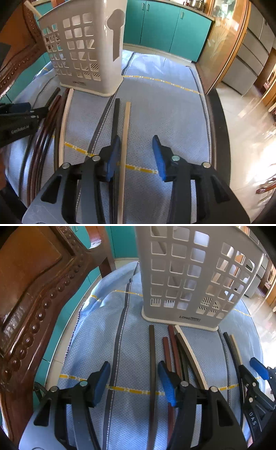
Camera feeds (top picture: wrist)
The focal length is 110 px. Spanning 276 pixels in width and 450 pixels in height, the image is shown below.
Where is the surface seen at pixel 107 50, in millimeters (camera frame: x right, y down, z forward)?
(-36, -74, 110)

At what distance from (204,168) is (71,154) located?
143mm

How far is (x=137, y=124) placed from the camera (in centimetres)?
14.2

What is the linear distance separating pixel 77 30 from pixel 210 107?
3.384 feet

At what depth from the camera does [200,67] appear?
108.7cm

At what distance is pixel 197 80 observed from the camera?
0.731 feet

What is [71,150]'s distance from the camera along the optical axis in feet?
0.364

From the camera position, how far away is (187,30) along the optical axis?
36.02 inches

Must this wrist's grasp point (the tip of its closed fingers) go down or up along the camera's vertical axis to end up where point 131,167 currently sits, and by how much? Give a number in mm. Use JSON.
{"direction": "down", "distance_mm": 26}

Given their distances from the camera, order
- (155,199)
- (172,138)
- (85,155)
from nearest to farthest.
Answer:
1. (155,199)
2. (85,155)
3. (172,138)

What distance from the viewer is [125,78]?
19.6cm

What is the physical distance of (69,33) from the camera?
8.6 cm

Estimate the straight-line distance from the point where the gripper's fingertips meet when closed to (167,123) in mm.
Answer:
51

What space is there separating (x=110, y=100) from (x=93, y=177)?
0.124m

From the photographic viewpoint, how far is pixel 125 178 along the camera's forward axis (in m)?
0.101

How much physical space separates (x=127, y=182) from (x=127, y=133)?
0.060m

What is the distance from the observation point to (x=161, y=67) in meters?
0.230

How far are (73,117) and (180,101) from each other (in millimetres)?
177

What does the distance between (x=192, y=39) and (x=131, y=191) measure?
1.527 meters

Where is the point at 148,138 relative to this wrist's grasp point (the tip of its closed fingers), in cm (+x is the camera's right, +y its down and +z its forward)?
(1.4, -0.3, 0.3)

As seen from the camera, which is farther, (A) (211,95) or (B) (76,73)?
(A) (211,95)

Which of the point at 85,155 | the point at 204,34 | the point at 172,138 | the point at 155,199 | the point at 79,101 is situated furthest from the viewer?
the point at 204,34

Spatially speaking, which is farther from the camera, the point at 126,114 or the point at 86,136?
the point at 126,114

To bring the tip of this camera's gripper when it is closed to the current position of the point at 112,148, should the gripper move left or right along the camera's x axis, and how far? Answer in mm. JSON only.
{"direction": "left", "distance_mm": 24}

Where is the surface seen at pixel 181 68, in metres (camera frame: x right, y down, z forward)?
(0.117, -0.113, 0.242)

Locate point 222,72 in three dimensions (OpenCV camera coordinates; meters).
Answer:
(0.733, -0.335, 0.639)
